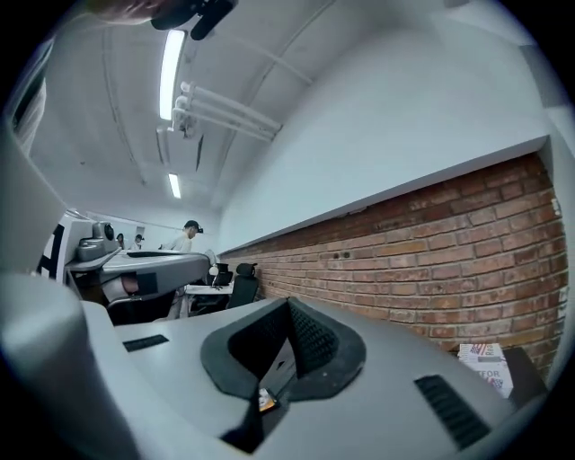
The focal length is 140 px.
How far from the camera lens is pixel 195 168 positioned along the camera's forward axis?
6.860ft

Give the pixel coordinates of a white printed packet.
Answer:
(485,359)

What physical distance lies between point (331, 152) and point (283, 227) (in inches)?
24.10

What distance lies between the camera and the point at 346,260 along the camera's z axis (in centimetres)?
69.9

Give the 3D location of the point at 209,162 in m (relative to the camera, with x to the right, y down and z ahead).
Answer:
(-1.663, -1.450, 2.440)

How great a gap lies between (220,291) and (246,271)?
64.8 cm

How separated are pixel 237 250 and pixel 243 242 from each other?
76.2 centimetres

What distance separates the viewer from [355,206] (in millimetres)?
608

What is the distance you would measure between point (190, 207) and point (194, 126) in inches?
117.09

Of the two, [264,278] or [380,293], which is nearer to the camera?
[380,293]

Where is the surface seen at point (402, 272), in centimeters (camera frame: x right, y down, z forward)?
(48.0, 17.6, 45.7)

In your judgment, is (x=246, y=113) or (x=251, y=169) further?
(x=251, y=169)

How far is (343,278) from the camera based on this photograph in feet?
2.259

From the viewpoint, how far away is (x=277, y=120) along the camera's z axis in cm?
161.6

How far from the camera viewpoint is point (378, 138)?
48.6 cm

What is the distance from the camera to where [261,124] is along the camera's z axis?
1.436m

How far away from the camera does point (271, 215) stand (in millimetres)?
1212

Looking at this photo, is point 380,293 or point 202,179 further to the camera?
point 202,179
